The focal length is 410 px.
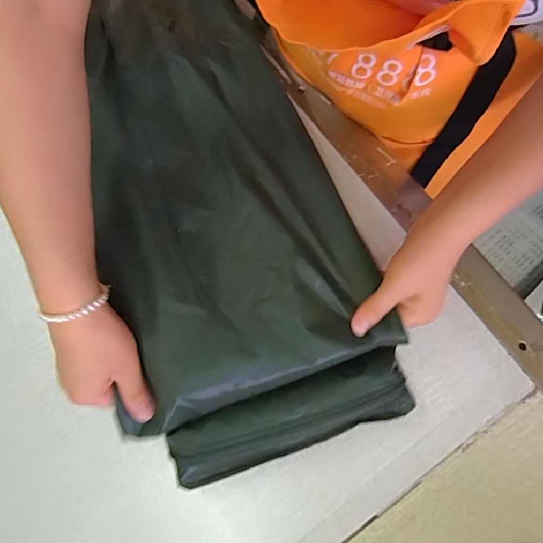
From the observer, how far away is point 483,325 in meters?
0.403

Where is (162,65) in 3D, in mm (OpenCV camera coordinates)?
(-107, -204, 394)

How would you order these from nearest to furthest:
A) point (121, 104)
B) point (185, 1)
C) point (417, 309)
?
1. point (417, 309)
2. point (121, 104)
3. point (185, 1)

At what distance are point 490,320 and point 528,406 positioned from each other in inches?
3.30

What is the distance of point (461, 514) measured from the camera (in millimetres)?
367

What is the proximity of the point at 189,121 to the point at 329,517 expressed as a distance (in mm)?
379

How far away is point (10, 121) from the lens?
0.826ft

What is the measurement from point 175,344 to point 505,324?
0.319m

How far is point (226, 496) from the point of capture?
1.228ft

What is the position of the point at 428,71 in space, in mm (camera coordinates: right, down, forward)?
(140, -179, 353)

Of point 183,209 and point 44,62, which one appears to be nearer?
point 44,62

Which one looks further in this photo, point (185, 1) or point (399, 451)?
point (185, 1)

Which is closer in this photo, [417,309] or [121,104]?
[417,309]

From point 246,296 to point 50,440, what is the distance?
0.783 ft

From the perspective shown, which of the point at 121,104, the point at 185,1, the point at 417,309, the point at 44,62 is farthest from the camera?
the point at 185,1

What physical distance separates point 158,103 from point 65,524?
394 mm

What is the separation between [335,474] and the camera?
37.4cm

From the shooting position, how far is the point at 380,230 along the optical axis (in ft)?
1.398

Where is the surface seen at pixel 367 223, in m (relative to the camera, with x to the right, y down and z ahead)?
(0.102, -0.051, 0.428)

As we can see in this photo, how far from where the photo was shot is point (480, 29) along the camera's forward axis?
0.717 feet

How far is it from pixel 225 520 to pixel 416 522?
168 millimetres

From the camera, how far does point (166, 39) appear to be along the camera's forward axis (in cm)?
40.5

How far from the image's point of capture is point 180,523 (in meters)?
0.370
